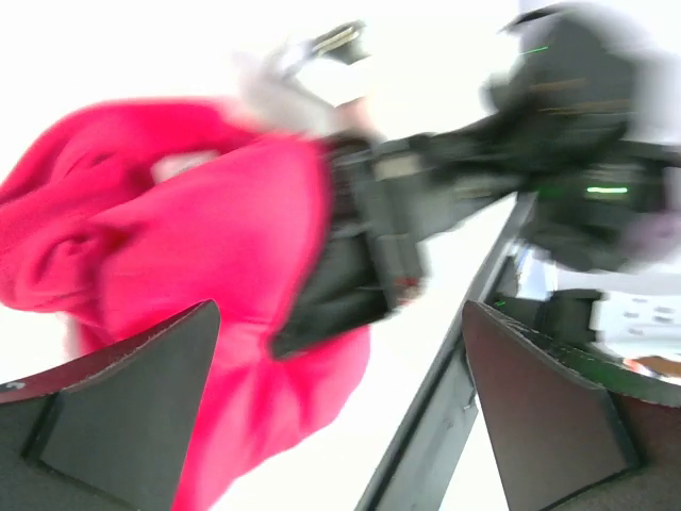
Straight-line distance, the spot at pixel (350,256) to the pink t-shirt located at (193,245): 3 inches.
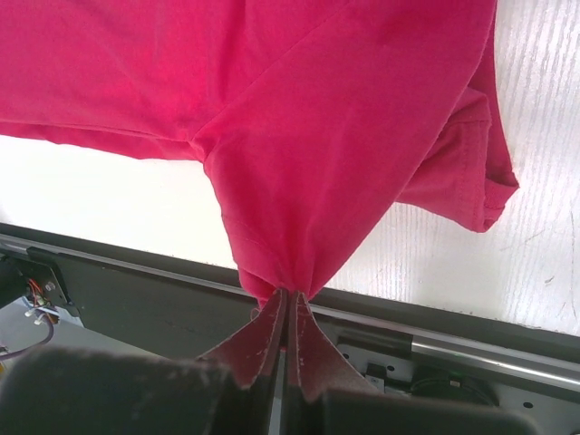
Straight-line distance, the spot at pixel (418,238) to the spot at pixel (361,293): 3 inches.
